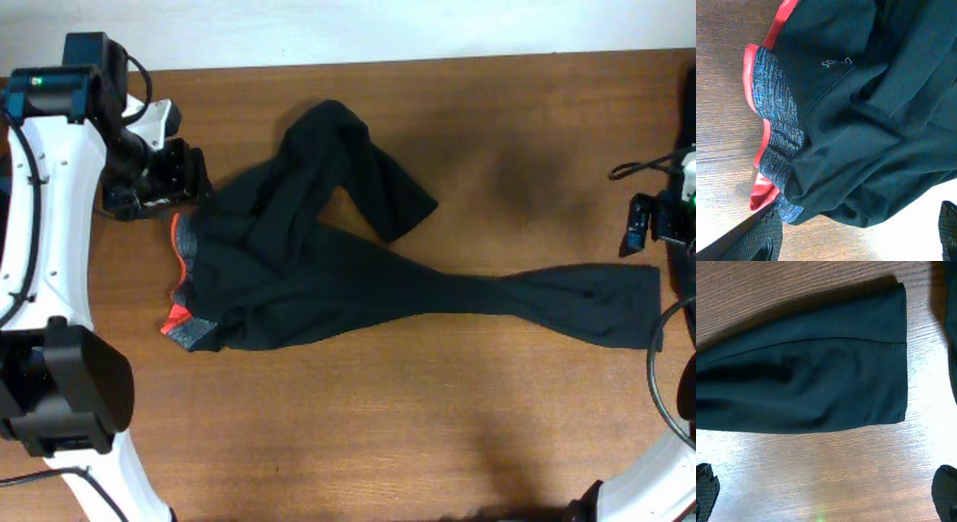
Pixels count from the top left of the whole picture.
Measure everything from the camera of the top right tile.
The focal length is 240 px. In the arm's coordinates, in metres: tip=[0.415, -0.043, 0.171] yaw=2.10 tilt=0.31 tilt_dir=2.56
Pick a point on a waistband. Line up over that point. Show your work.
Waistband: pixel (774, 124)
Where the gripper would land: (823, 130)
Gap right in the image ≈ -0.042 m
Gap up in the image ≈ -0.005 m (measured parallel to the ground, though from here the point appears above the landing spot)
Image right, in the arm's axes = (cos(yaw), sin(yaw)) = (cos(2.10), sin(2.10)) = (-0.505, 0.863)
Image up, in the arm's axes = (-sin(yaw), cos(yaw)) = (-0.863, -0.505)
Move = gap right × image right + gap up × image up = -0.042 × (-0.505, 0.863) + (-0.005) × (-0.863, -0.505) = (0.026, -0.034) m
New position = tip + move = (0.415, -0.043) + (0.026, -0.034) = (0.441, -0.077) m
Length of the move = √(0.026² + (-0.034)²) = 0.043 m
Lined up before moving (within 0.02 m)? 0.043 ≥ 0.02, so no
